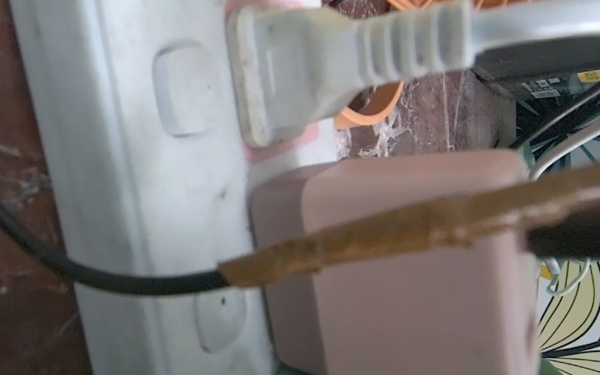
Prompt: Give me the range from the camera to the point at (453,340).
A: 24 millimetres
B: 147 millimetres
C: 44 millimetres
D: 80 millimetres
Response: D

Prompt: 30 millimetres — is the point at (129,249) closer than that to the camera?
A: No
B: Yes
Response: A

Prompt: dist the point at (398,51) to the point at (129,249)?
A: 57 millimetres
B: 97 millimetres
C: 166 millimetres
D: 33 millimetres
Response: A

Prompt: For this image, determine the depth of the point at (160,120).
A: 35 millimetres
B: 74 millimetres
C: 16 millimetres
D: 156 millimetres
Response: B

